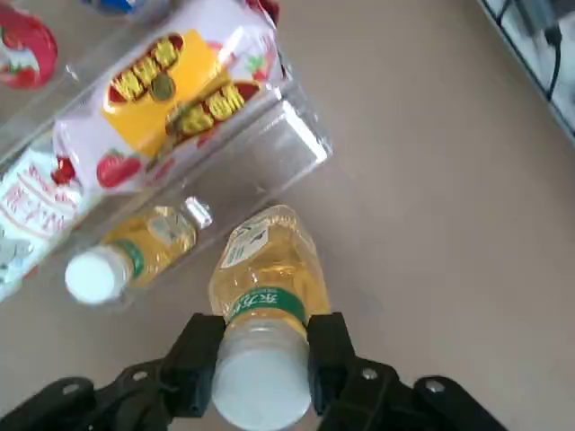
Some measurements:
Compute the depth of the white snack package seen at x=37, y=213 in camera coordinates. about 9.5 inches
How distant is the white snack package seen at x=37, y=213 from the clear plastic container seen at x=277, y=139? about 9.5 inches
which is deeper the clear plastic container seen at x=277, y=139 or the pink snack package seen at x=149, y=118 the clear plastic container
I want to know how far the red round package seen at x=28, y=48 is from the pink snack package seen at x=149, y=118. about 3.4 inches
